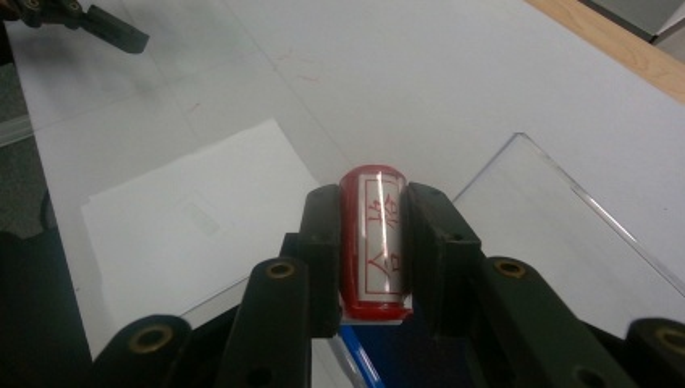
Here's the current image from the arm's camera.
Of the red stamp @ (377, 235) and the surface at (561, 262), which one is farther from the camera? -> the surface at (561, 262)
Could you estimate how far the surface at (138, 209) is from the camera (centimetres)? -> 24.1 cm
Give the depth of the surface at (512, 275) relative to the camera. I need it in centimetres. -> 6.8 cm
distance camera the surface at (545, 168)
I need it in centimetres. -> 27.7 cm
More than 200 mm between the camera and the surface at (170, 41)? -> yes
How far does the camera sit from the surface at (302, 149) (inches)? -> 10.9 in
